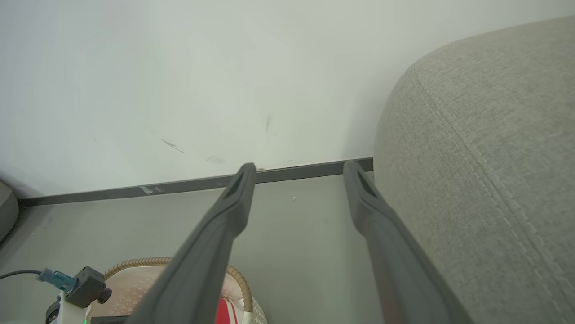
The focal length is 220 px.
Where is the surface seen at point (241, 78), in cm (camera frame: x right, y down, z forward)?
(-8.1, -14.5, 39.7)

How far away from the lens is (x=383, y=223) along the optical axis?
0.243 ft

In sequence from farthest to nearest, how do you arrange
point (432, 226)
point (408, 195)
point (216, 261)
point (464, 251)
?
point (408, 195)
point (432, 226)
point (464, 251)
point (216, 261)

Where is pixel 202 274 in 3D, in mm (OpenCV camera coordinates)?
(-23, 31, 61)

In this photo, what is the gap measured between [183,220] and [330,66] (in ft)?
1.72

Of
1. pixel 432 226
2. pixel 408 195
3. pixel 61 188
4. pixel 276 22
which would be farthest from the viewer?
pixel 61 188

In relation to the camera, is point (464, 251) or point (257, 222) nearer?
point (464, 251)

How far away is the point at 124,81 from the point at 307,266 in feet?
1.63

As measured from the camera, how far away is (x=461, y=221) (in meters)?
0.14

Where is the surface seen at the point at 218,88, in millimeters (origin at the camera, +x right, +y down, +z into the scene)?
(-127, -134, 414)

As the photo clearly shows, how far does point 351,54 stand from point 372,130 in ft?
0.55

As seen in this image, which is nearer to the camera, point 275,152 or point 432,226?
point 432,226

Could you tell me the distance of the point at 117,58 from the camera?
38.3 cm

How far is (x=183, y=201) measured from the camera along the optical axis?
2.113 feet

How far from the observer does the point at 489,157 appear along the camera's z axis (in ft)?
0.43

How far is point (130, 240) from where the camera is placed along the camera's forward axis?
590mm

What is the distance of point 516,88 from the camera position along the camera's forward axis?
0.14 m

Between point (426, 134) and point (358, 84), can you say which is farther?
point (358, 84)

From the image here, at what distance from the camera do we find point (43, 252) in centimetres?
63.8

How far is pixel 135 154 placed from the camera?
1.869 ft

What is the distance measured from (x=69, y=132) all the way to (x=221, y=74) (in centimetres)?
45.0

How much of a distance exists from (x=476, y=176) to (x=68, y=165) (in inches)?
35.76

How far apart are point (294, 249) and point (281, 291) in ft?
0.27
